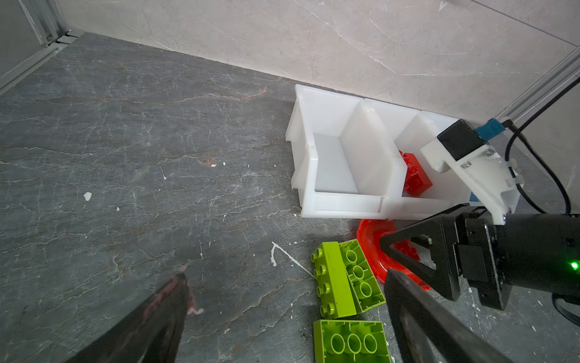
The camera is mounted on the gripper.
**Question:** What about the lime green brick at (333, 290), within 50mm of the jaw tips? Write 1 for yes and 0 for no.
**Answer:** 0

